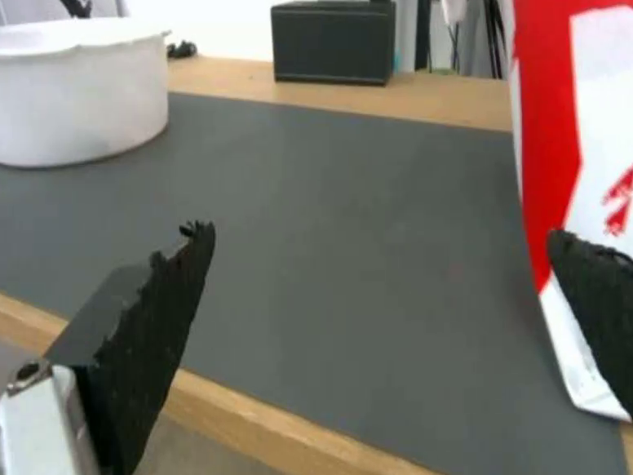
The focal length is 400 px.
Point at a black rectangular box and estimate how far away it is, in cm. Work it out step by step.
Location: (328, 42)
Edge pixels: (272, 40), (393, 44)
Size in the image = √((393 - 272)² + (44 - 40)²) = 121 px
Real size ≈ 20.9 cm
Distance = focal length · real size / size in the image = 400 · 20.9 / 121 = 69.1 cm
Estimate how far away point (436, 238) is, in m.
0.344
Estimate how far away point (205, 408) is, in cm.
22.6
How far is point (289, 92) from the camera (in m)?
0.669
